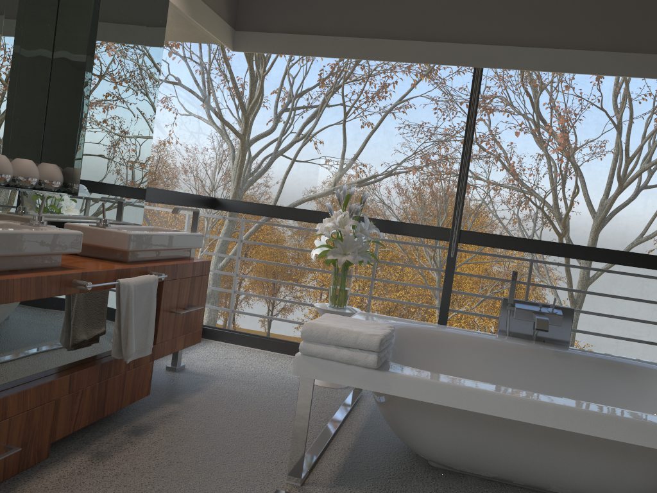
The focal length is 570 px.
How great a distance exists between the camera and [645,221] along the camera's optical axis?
5201 millimetres

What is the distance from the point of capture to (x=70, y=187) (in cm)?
278

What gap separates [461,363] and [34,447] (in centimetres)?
208

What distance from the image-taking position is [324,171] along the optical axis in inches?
247

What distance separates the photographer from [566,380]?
299 cm

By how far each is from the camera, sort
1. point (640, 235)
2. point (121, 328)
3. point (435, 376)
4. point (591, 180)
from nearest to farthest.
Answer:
point (435, 376)
point (121, 328)
point (591, 180)
point (640, 235)

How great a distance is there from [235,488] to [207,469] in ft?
0.57

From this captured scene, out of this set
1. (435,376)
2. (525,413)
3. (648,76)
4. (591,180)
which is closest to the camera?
(525,413)

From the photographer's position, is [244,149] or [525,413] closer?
[525,413]

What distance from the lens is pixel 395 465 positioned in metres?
2.50

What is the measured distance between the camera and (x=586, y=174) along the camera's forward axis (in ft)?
17.5

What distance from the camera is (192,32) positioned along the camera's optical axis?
8.70 metres

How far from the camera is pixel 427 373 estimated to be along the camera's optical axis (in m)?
2.16

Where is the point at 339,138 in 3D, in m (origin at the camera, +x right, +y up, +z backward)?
(0.12, 1.14, -6.32)

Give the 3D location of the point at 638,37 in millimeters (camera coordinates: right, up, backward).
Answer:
(1968, 1289, -3610)

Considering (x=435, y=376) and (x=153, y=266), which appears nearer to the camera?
(x=435, y=376)

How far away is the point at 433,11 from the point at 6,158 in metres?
2.85

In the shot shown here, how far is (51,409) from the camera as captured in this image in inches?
83.5

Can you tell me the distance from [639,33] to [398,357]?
2.57 metres

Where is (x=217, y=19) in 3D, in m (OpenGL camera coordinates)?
(-0.77, 1.53, -3.94)

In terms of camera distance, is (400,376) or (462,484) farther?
(462,484)

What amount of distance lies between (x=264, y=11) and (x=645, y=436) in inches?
143

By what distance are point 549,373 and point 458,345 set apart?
1.60 feet
